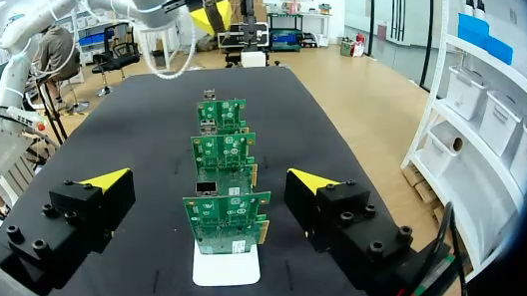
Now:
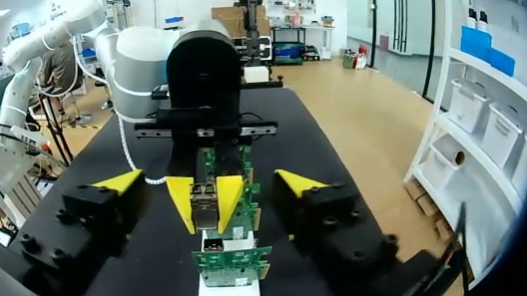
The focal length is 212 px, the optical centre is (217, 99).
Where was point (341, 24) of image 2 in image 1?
[339, 12]
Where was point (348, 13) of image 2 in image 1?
[346, 1]
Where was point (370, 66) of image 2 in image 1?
[368, 54]
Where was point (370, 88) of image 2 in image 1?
[368, 75]
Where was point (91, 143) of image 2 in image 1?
[87, 120]
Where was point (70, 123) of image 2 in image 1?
[67, 110]
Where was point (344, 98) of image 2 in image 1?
[341, 84]
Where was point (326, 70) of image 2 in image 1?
[323, 57]
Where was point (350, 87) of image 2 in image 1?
[348, 74]
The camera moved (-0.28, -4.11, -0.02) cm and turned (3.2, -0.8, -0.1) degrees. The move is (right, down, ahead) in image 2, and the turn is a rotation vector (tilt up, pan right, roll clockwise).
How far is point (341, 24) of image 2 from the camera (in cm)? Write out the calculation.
Match in image 1: (339, 12)
Lens distortion: too large to triangulate
Estimated depth ≈ 402.3 cm
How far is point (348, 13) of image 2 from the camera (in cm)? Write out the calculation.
Match in image 1: (346, 1)
Lens distortion: too large to triangulate
Estimated depth ≈ 391.5 cm
